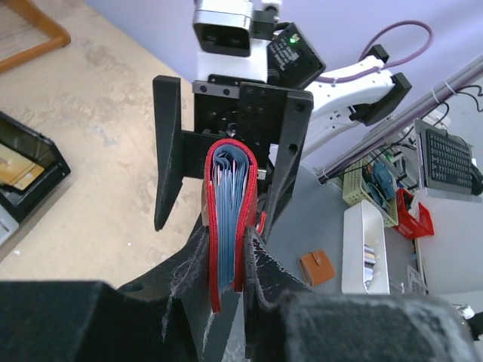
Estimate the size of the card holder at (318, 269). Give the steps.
True span ≈ 8.3 cm
Edge pixels: (308, 253), (323, 282)
Span in pixels = √((323 - 308)² + (282 - 253)²) = 33 px
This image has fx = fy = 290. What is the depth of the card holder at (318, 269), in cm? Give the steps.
Distance = focal length · true span / span in pixels = 290 · 8.3 / 33 = 72.9 cm
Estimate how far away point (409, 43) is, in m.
0.706
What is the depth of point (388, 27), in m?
0.682
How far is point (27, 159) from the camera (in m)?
0.493
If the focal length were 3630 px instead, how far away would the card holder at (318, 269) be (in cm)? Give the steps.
Distance = focal length · true span / span in pixels = 3630 · 8.3 / 33 = 913.0 cm
